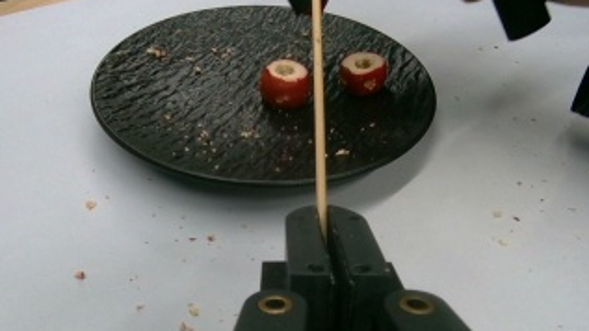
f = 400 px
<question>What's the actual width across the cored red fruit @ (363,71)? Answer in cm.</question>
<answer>Approx. 2.9 centimeters.</answer>
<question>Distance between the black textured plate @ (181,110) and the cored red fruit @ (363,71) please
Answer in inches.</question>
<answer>Approx. 4.4 inches.</answer>
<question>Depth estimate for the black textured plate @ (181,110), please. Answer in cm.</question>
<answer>Approx. 24.1 centimeters.</answer>
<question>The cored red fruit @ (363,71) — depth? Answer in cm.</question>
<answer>Approx. 24.6 centimeters.</answer>
